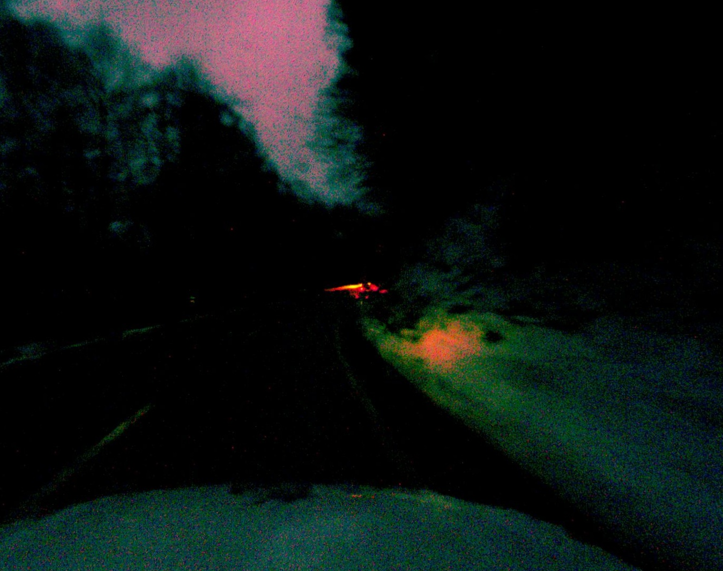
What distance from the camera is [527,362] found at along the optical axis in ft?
28.2

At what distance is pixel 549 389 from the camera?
7007 millimetres

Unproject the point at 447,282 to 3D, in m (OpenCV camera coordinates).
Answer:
(1.83, -0.07, 12.08)

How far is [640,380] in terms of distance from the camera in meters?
6.58

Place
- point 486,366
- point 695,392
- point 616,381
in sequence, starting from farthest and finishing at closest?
point 486,366 → point 616,381 → point 695,392

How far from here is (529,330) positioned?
10.2 meters

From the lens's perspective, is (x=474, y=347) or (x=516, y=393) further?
(x=474, y=347)

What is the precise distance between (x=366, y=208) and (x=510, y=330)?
2315cm

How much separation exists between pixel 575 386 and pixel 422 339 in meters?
4.27

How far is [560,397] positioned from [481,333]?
12.6 ft

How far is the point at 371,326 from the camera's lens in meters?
16.9

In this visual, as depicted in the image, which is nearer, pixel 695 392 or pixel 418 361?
pixel 695 392

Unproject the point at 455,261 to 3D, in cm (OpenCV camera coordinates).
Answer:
(207, -55, 1255)

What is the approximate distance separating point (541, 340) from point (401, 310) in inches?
169

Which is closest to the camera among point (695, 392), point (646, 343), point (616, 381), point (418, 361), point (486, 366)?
point (695, 392)

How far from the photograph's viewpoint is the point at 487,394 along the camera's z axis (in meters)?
7.19

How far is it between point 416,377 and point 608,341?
2869mm

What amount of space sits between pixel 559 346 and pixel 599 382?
2.23 metres

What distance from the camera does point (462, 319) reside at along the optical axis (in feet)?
35.6

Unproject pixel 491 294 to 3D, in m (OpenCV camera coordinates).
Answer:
(2.32, 0.16, 10.24)

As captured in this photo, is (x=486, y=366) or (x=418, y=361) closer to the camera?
(x=486, y=366)

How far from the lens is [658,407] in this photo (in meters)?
5.74

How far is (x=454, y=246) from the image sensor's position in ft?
43.5
